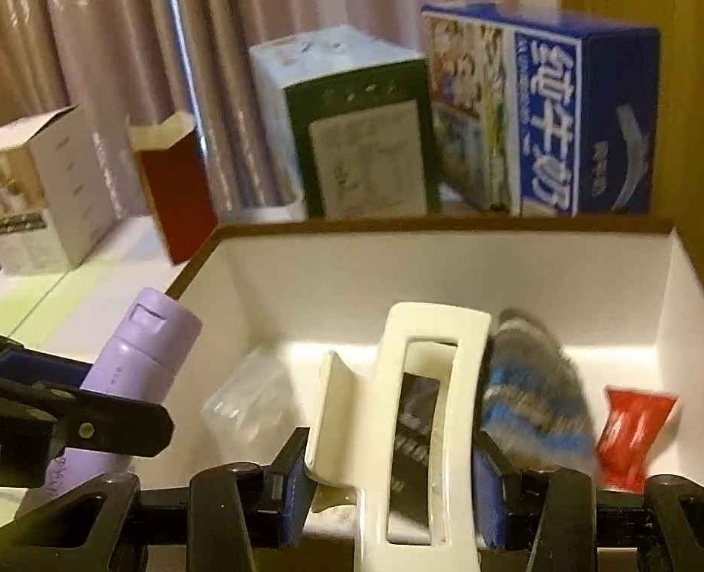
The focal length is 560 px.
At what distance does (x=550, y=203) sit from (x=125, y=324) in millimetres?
397

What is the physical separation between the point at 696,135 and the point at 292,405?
1.767 ft

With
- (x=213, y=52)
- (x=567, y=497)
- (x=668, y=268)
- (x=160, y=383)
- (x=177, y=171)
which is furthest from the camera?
(x=213, y=52)

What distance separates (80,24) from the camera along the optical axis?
136.9cm

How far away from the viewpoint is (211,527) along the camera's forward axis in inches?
3.00

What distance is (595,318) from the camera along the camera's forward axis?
0.398 meters

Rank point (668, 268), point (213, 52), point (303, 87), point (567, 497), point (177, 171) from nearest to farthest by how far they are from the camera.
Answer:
point (567, 497)
point (668, 268)
point (303, 87)
point (177, 171)
point (213, 52)

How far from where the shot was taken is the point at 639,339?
1.309 ft

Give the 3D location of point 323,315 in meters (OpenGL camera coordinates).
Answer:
(-0.023, -0.024, -0.455)

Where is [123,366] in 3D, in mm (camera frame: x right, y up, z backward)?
(-81, -28, -188)

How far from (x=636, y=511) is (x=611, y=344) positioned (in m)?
0.362

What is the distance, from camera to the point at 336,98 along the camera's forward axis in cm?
44.7

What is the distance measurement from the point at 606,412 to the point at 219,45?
4.402 feet

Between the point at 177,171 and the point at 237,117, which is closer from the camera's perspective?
the point at 177,171

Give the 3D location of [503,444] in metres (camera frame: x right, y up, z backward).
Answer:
(0.079, -0.083, -0.282)

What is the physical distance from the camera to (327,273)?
0.430m

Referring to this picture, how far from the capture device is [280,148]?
56.1 centimetres

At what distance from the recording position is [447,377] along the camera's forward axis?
147 millimetres

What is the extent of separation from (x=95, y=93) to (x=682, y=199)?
5.025ft

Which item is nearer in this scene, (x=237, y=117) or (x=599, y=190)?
(x=599, y=190)

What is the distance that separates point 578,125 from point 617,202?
0.086 m

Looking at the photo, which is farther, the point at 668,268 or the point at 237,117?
the point at 237,117

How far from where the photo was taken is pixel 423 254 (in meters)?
0.401
